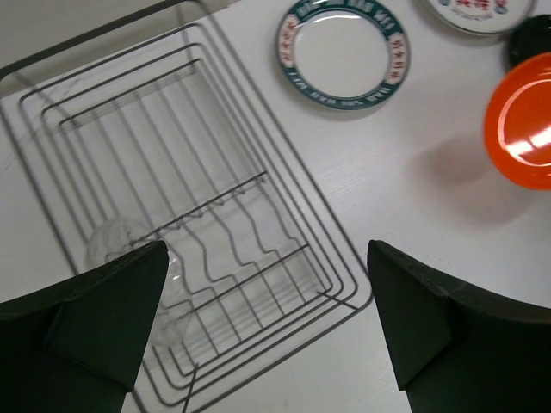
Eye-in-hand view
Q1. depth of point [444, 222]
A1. Around 46.9 cm

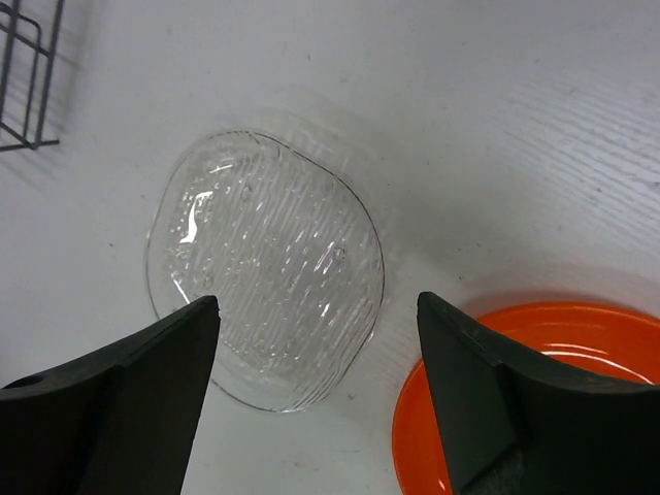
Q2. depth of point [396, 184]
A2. Around 19.6 cm

